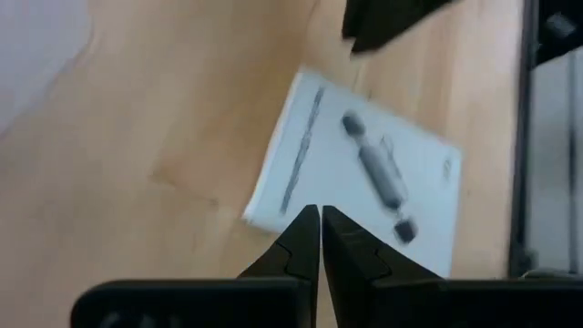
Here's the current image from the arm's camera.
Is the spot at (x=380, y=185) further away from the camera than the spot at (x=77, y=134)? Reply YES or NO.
YES
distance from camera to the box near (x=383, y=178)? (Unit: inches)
Estimated at 7.0 in.
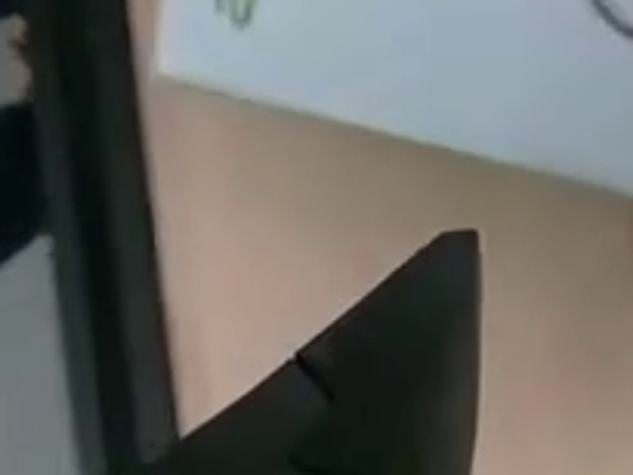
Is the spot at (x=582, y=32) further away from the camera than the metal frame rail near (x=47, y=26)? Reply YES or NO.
NO
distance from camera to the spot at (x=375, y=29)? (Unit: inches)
Estimated at 5.1 in.
